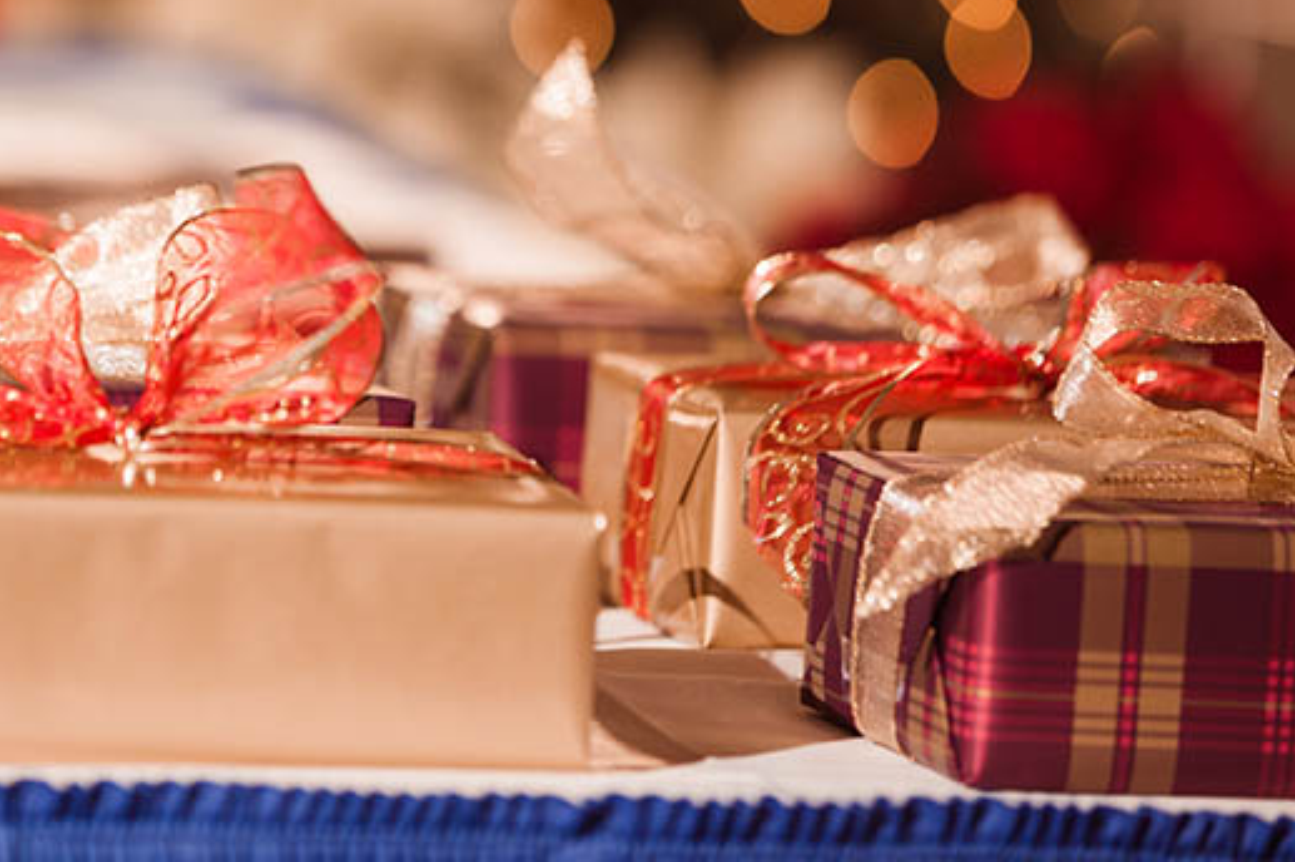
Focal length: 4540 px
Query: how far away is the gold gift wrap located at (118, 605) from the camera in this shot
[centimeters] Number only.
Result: 115.2
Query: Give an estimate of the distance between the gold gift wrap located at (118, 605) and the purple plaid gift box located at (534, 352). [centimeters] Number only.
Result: 32.4
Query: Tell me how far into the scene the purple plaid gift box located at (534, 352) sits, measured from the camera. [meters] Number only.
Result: 1.450
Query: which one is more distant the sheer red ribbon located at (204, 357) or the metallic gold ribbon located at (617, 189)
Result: metallic gold ribbon
